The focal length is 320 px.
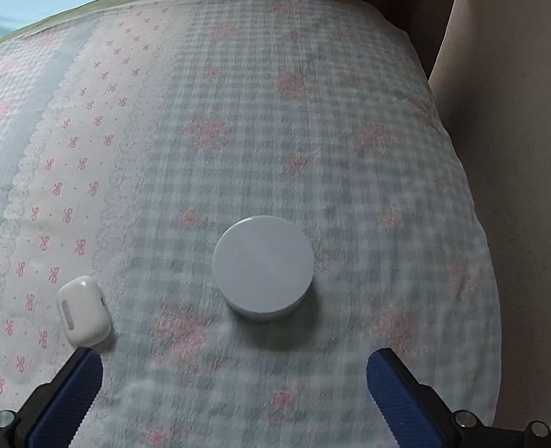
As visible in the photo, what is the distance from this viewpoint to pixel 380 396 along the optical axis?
0.097 m

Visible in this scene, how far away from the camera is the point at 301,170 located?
283mm

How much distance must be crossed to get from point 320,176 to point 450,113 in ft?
1.531

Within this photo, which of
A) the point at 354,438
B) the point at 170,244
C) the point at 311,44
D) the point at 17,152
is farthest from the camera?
the point at 311,44

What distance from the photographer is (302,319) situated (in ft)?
0.734

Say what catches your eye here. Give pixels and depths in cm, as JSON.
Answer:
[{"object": "quilted bedspread", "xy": [283, 143], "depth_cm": 29.5}]

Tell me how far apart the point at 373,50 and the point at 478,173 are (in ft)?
0.912

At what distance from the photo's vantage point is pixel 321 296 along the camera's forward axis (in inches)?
9.12

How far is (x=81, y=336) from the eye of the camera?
19.6cm

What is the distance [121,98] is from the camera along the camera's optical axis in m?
0.324

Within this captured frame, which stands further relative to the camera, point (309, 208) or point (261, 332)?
point (309, 208)

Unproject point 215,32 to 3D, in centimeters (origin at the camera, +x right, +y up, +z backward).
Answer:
(-7.5, 27.9, -38.6)

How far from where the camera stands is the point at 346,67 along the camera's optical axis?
1.184 ft

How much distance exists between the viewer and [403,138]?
0.316 meters

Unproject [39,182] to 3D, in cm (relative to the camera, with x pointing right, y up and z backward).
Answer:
(-25.5, 5.4, -27.0)

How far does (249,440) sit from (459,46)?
71.6 cm

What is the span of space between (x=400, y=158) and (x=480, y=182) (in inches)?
11.34

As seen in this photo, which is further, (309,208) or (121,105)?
(121,105)
